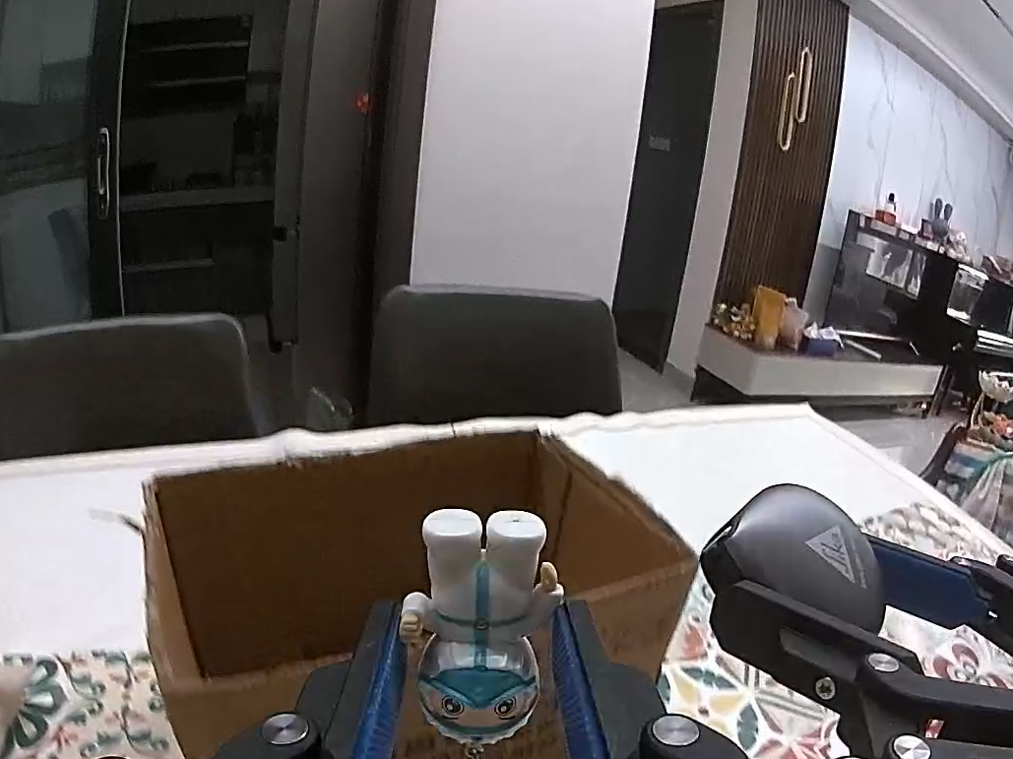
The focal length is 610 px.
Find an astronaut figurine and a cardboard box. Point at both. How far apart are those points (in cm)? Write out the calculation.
Astronaut figurine: at (487, 598), depth ≈ 10.7 cm
Cardboard box: at (269, 562), depth ≈ 31.9 cm
Gap across the image ≈ 12.1 cm
Depth gap = 31.9 - 10.7 = 21.2 cm
Straight-line distance = √(gap across the image² + depth gap²) = √(12.1² + 21.2²) = 24.4 cm
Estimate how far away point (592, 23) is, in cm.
121.0
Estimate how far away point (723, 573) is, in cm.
14.0
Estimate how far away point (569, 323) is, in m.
0.895
